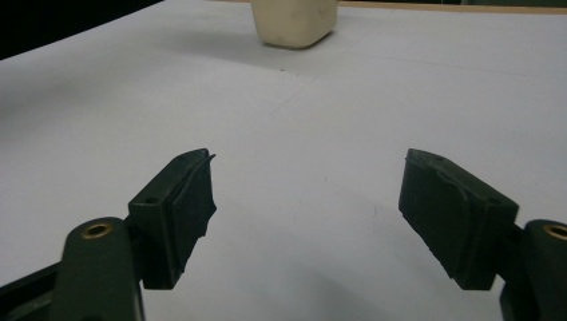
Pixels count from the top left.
Given the surface at (519, 68) and the surface at (486, 228), return the one closer to the camera. Use a full sentence. In the depth comparison of the surface at (519, 68) and the surface at (486, 228), the closer one is the surface at (486, 228).
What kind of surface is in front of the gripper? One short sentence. It's a flat, plain white surface.
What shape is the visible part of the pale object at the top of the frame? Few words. Tapered, with rounded corners
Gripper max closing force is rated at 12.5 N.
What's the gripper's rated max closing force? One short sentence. The gripper's max closing force is rated at 12.5 N.
The cup located at (294, 23) is how far from the surface at (296, 232)? Use a full sentence. The actual distance between the surface at (296, 232) and the cup located at (294, 23) is close to 0.237 metres.
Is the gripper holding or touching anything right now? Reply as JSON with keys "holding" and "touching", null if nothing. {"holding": null, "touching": null}
Determine whether the cup located at (294, 23) or the surface at (154, 213) is closer to the camera. Use a full sentence. Looking at the cup located at (294, 23) and the surface at (154, 213), what sits nearer the lens is the surface at (154, 213).
Looking from the camera, how much further away is the surface at (107, 163) than the surface at (296, 232)? Use a full sentence. The additional distance from the camera to the surface at (107, 163), beyond the surface at (296, 232), is 0.067 metres.
